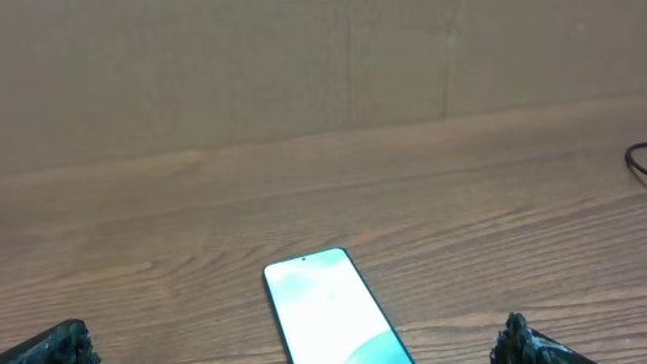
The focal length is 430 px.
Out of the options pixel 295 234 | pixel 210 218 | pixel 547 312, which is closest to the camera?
pixel 547 312

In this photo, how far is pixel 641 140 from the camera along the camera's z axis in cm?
54.2

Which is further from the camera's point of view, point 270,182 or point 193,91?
point 193,91

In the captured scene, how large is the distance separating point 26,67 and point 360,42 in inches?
16.51

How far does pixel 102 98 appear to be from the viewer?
1.745ft

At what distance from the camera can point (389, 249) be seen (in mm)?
381

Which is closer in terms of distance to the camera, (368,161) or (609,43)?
(368,161)

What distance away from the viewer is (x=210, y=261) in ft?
1.242

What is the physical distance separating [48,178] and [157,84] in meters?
0.191

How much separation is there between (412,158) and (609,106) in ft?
1.109

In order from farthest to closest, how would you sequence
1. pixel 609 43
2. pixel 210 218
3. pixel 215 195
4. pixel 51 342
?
pixel 609 43 > pixel 215 195 > pixel 210 218 > pixel 51 342

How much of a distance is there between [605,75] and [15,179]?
0.865m

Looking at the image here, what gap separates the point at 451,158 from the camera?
526mm

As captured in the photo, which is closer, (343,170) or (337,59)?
(343,170)

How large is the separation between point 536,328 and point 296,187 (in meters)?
0.276

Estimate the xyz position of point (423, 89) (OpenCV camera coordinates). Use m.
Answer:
(0.141, -0.132, 0.617)

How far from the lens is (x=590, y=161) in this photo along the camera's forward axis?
503 millimetres

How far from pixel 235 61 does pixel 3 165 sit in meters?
0.342

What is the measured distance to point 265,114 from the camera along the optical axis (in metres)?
0.586

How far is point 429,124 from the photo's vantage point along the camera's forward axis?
24.55 inches

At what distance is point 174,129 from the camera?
1.866 ft

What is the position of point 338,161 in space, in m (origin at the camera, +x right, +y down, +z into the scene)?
(0.018, -0.026, 0.536)

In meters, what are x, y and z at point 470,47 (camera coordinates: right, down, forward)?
(0.203, -0.187, 0.605)
